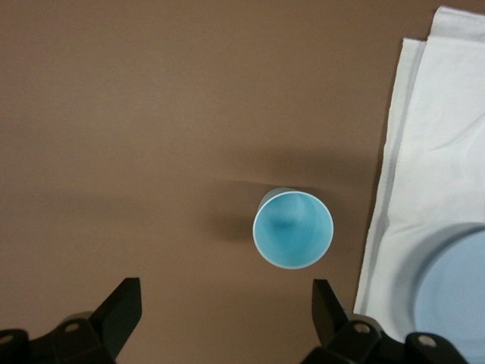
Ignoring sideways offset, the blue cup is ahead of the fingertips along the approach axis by 20 cm.
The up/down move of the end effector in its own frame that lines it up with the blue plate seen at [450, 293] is 9 cm down.
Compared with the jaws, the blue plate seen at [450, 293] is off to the right.
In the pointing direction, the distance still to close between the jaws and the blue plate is 20 cm.
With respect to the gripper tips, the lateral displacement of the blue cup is 7 cm to the right.
